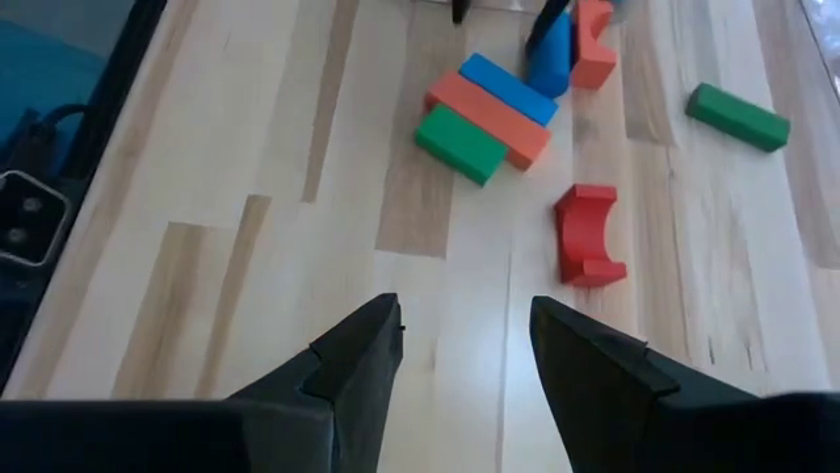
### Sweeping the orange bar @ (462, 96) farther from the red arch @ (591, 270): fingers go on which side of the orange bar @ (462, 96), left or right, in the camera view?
right

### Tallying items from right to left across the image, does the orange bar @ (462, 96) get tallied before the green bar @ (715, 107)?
no

